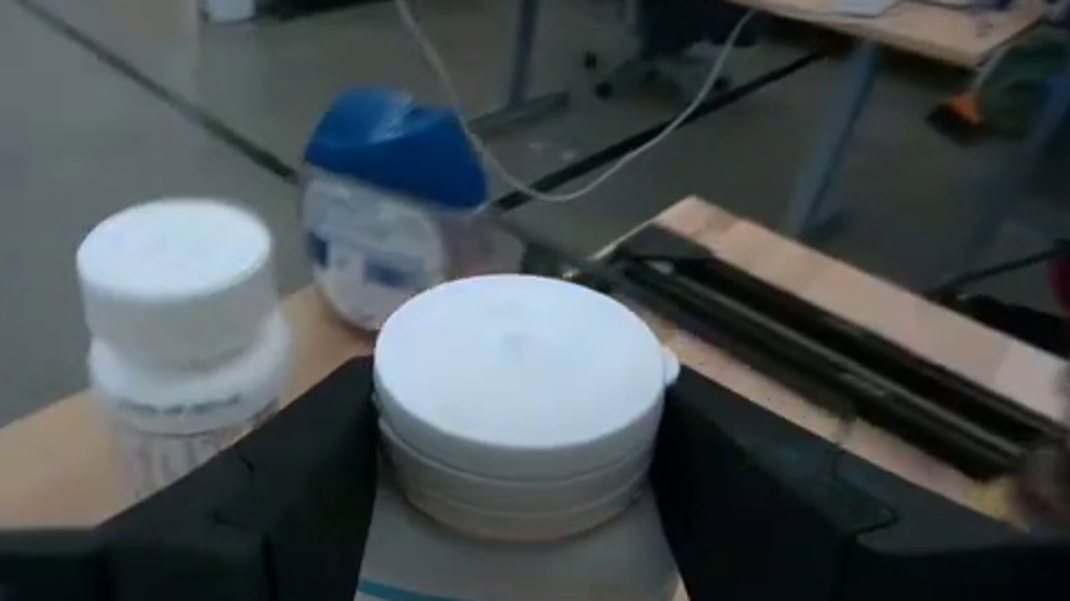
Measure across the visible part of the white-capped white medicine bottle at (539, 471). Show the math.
Physical span: about 3.4 cm
Edge pixels: (381, 471), (648, 471)
Apparent span = 648 - 381 = 267 px
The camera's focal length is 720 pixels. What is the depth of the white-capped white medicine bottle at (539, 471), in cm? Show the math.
Depth = focal length * physical span / apparent span = 720 * 3.4 / 267 = 9.2 cm
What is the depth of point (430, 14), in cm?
395.8
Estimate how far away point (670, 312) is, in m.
0.562
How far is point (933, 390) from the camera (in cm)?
49.5
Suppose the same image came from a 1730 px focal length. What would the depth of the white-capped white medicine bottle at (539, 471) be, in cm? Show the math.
Depth = focal length * physical span / apparent span = 1730 * 3.4 / 267 = 22.0 cm
